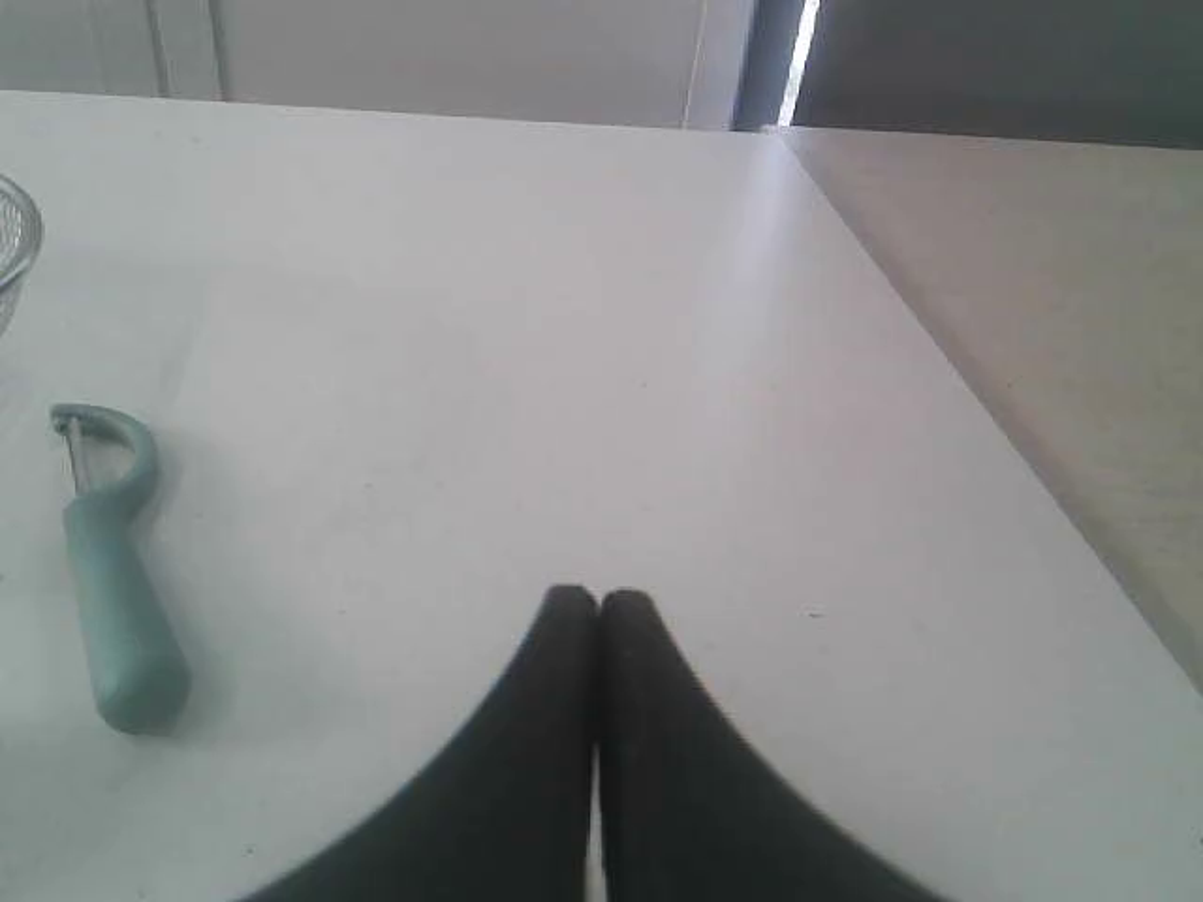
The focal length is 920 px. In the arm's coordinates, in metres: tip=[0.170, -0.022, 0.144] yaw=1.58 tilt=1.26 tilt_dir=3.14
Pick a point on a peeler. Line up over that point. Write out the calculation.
Peeler: pixel (119, 574)
Spot straight below the gripper: below the picture
Offset right in the picture ≈ -0.150 m
Offset up in the picture ≈ 0.134 m
Picture right, in the arm's axes = (cos(yaw), sin(yaw)) = (cos(1.58), sin(1.58)) = (-0.009, 1.000)
Picture up, in the arm's axes = (-sin(yaw), cos(yaw)) = (-1.000, -0.009)
Move = offset right × picture right + offset up × picture up = -0.150 × (-0.009, 1.000) + 0.134 × (-1.000, -0.009) = (-0.133, -0.151) m
Goal = tip + move = (0.170, -0.022) + (-0.133, -0.151) = (0.037, -0.173) m
Distance to move = √((-0.133)² + (-0.151)²) = 0.201 m
Lined up before moving (within 0.02 m)? 0.201 ≥ 0.02, so no
